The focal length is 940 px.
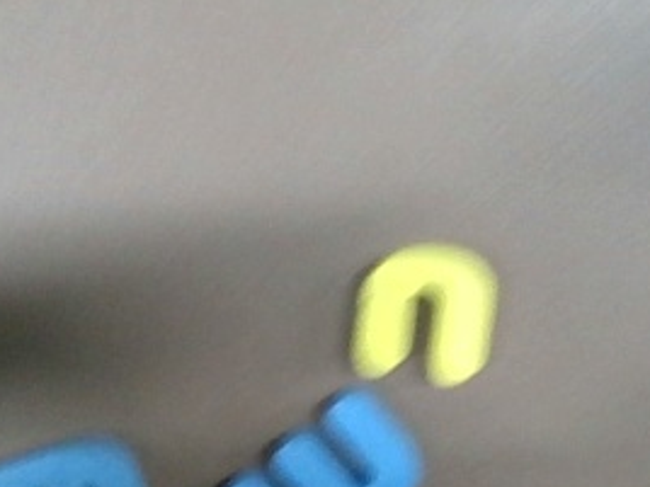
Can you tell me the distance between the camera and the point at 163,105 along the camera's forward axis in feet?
0.589

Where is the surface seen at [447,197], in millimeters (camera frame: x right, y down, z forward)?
(23, -9, 180)

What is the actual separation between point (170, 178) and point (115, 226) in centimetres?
1.5

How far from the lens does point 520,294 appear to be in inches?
7.13

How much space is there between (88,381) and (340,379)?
0.166 ft

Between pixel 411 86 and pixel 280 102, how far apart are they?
25mm

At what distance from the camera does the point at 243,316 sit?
0.603 ft

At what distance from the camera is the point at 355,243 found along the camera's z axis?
0.181 m

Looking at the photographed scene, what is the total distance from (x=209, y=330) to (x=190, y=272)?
0.012 meters

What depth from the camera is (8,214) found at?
0.602ft

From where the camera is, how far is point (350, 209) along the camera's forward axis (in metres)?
0.181

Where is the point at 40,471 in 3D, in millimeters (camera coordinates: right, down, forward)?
(-56, 45, 181)

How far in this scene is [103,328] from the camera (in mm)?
185

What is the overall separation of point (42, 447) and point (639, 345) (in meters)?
0.120

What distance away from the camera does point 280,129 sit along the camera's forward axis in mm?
179

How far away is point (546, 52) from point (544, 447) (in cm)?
7.6

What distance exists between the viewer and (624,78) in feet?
0.576

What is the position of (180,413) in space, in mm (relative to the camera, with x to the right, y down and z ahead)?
(-29, 34, 187)
